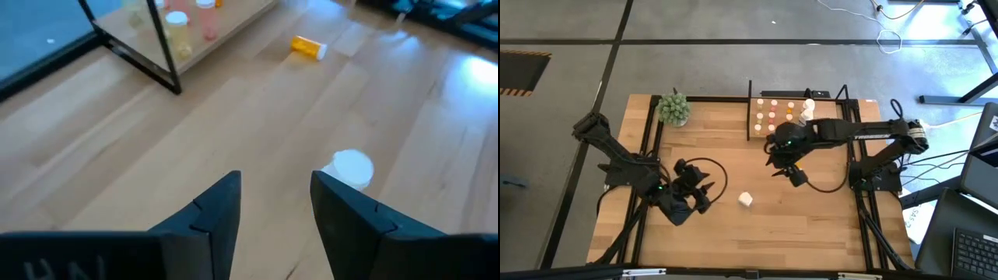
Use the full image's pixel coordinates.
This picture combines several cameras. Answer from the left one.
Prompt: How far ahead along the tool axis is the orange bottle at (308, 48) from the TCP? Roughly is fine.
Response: Approx. 16in.

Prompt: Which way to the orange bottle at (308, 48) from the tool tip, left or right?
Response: Right, no doubt.

